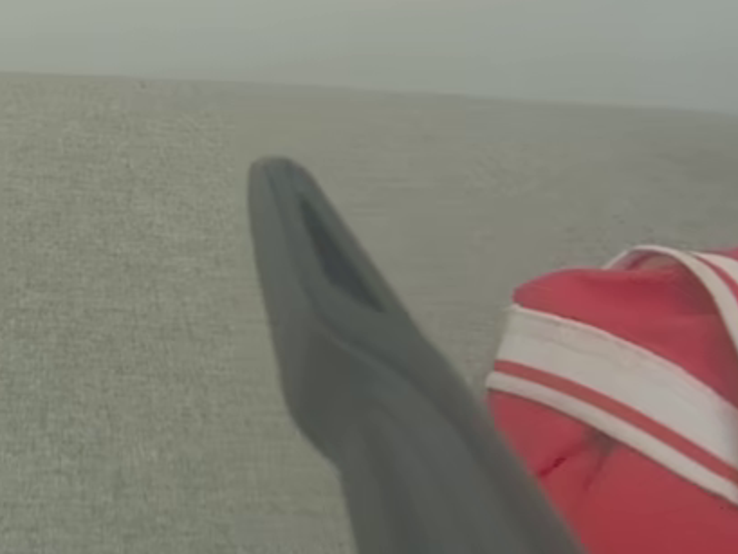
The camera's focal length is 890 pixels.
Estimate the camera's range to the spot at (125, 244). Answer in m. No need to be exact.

0.32 metres

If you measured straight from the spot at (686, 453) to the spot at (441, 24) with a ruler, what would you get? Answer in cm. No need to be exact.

49 centimetres

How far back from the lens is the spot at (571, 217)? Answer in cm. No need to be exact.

40 centimetres

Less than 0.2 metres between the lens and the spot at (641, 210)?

no

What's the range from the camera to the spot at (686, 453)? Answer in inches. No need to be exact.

9 inches

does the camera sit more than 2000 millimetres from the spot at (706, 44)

no

